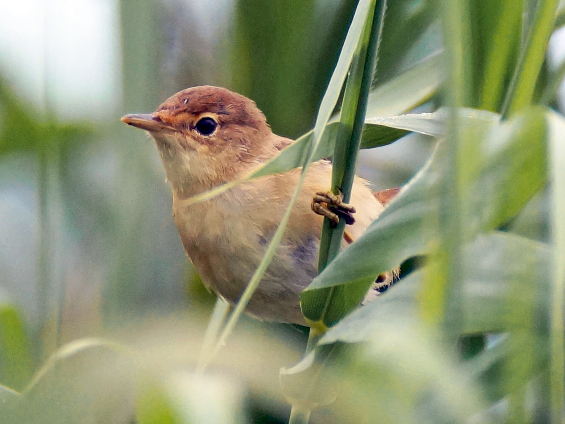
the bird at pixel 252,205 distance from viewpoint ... 21 cm
